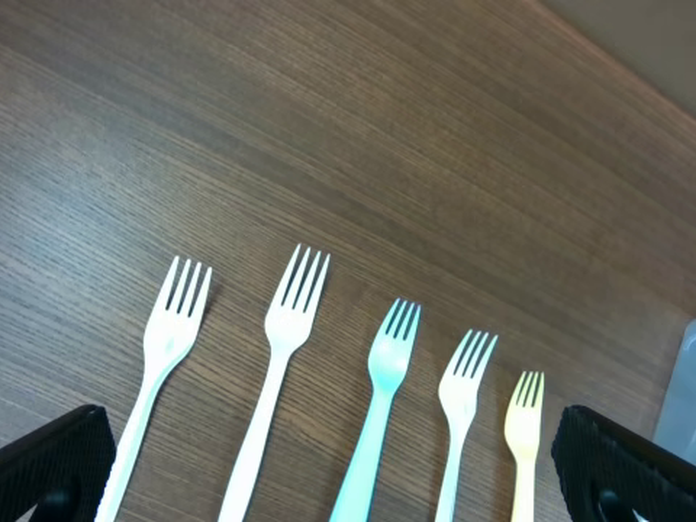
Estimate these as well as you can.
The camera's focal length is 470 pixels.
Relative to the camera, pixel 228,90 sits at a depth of 0.298 meters.
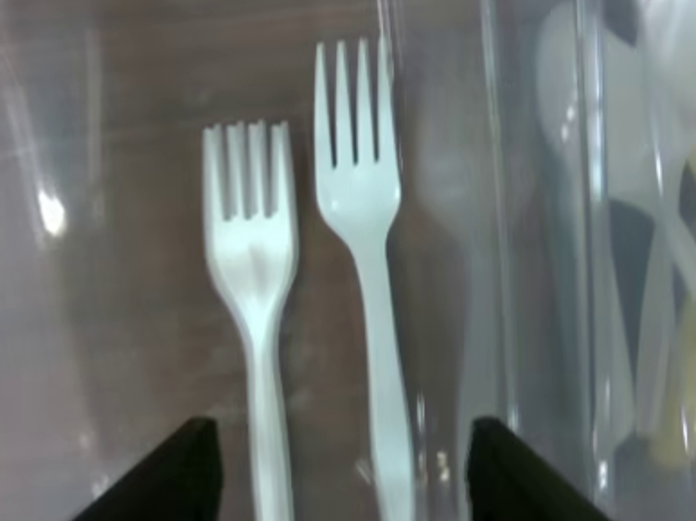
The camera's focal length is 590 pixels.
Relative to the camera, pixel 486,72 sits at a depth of 0.189 meters.
